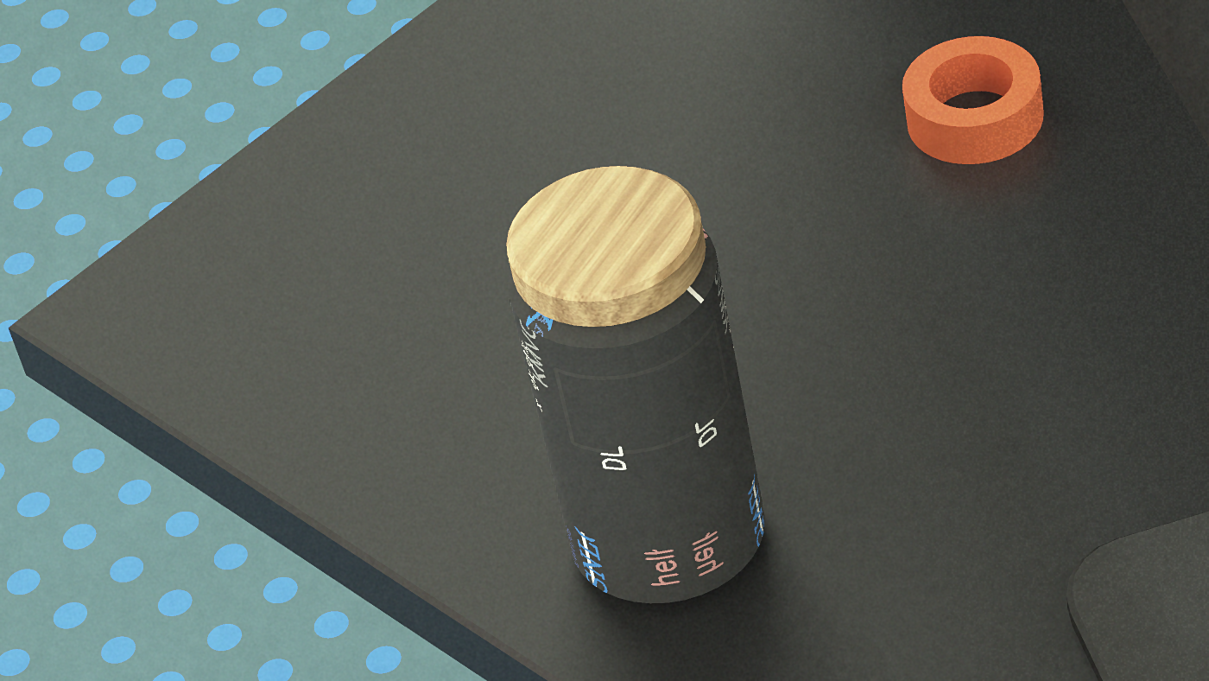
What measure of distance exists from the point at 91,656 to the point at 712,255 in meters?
1.448

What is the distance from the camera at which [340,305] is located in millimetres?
1368

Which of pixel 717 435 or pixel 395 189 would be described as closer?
pixel 717 435

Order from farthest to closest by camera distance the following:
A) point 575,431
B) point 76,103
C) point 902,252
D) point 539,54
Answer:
point 76,103 > point 539,54 > point 902,252 > point 575,431

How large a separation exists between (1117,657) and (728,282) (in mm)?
243

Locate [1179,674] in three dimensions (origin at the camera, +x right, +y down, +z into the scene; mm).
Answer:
(186, 108, 1164)

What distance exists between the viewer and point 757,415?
50.85 inches

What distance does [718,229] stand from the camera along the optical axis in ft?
4.477

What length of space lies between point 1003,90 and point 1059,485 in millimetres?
207

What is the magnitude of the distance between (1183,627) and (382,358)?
0.330 metres

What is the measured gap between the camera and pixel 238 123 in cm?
292.8

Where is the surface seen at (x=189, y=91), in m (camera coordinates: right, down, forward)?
(-0.342, -0.205, 2.967)

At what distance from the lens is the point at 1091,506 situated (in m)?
1.235

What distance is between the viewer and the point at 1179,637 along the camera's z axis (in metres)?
1.175

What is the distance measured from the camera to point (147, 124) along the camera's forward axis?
294.6 centimetres

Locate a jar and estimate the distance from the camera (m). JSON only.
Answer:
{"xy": [636, 383], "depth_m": 1.153}

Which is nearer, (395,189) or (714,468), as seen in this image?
(714,468)

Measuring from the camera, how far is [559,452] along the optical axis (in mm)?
1194
